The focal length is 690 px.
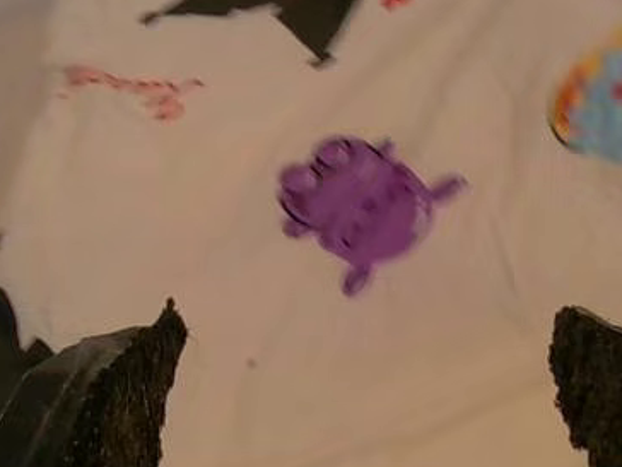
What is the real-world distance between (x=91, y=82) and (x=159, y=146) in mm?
125

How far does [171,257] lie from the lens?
43.4 centimetres

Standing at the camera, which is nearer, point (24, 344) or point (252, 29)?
point (24, 344)

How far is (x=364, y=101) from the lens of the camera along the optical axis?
476 millimetres

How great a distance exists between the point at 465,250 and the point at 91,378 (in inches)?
12.78

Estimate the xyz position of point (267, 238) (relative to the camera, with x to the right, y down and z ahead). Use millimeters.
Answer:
(-27, 4, 424)

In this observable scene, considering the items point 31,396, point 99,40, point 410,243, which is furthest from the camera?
point 99,40

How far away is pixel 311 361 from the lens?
36.4cm

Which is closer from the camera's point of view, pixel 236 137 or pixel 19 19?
pixel 236 137

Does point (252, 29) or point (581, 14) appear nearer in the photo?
point (581, 14)

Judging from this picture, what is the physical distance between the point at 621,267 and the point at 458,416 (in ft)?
0.364

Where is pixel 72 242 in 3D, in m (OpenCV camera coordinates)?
(-0.161, 0.006, 0.466)

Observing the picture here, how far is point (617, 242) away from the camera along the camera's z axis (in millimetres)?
355

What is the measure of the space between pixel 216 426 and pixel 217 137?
0.220 metres

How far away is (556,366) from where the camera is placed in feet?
0.363

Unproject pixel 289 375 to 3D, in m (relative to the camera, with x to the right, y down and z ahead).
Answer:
(-0.011, 0.075, 0.362)

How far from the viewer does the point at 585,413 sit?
9.9 centimetres

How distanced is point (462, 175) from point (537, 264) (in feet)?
0.255

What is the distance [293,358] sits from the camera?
36.8cm

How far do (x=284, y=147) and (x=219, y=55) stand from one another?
0.443 feet

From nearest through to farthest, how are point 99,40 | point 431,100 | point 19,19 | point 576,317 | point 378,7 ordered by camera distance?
point 576,317 → point 431,100 → point 378,7 → point 99,40 → point 19,19

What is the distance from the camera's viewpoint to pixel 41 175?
525 millimetres

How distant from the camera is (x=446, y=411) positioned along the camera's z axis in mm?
326
